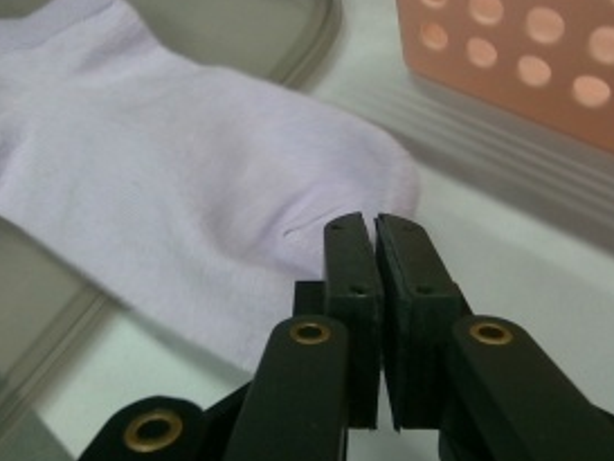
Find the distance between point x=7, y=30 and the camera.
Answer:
18.0 cm
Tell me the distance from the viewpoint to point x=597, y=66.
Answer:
11.0 cm
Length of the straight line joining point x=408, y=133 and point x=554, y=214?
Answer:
4.9 cm
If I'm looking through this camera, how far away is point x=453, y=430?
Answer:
7.1 cm
